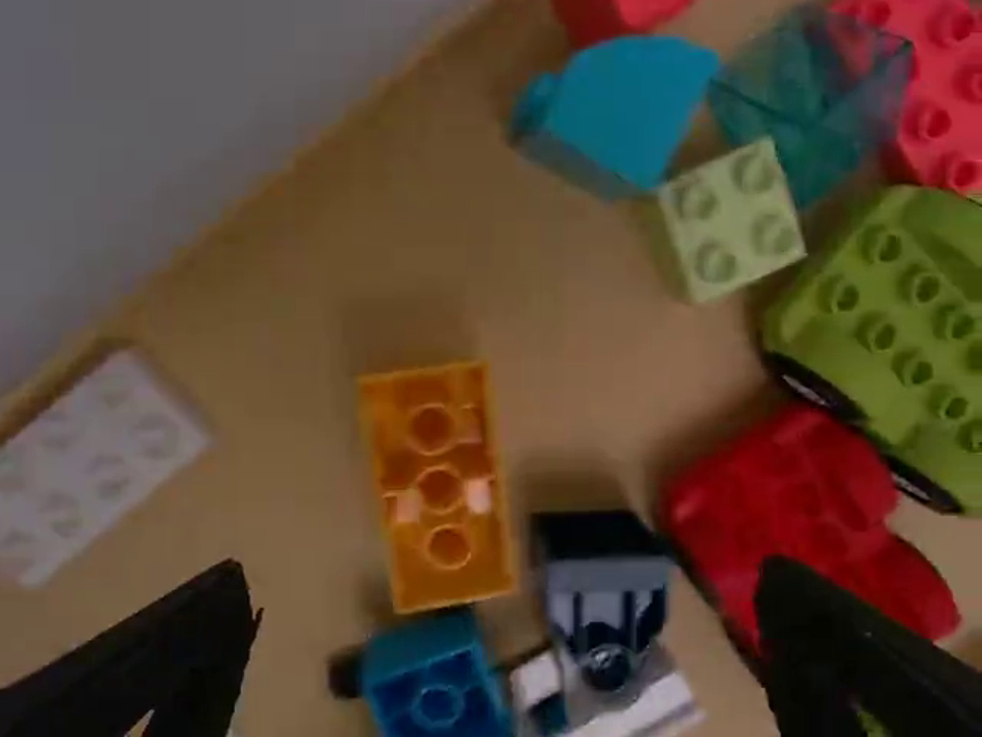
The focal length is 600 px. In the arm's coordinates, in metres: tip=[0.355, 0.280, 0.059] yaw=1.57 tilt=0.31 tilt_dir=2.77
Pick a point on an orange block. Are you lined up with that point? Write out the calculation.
Orange block: pixel (441, 484)
Going straight down, the gripper lands at: (479, 473)
Error right in the picture ≈ -0.010 m
Error up in the picture ≈ -0.003 m
Picture right, in the arm's axes = (cos(yaw), sin(yaw)) = (cos(1.57), sin(1.57)) = (0.001, 1.000)
Picture up, in the arm's axes = (-sin(yaw), cos(yaw)) = (-1.000, 0.001)
Move = error right · picture right + error up · picture up = -0.010 · (0.001, 1.000) + (-0.003) · (-1.000, 0.001) = (0.003, -0.010) m
Goal = tip + move = (0.355, 0.280) + (0.003, -0.010) = (0.358, 0.270) m
Distance to move = √(0.003² + (-0.010)²) = 0.010 m
Lined up (within 0.02 m)? 0.010 < 0.02, so yes
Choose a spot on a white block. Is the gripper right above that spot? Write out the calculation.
White block: pixel (92, 462)
Going straight down, the gripper lands at: (479, 473)
Error right in the picture ≈ -0.100 m
Error up in the picture ≈ 0.003 m
Picture right, in the arm's axes = (cos(yaw), sin(yaw)) = (cos(1.57), sin(1.57)) = (0.001, 1.000)
Picture up, in the arm's axes = (-sin(yaw), cos(yaw)) = (-1.000, 0.001)
Move = error right · picture right + error up · picture up = -0.100 · (0.001, 1.000) + 0.003 · (-1.000, 0.001) = (-0.003, -0.100) m
Goal = tip + move = (0.355, 0.280) + (-0.003, -0.100) = (0.352, 0.180) m
Distance to move = √((-0.003)² + (-0.100)²) = 0.100 m
Lined up (within 0.02 m)? 0.100 ≥ 0.02, so no
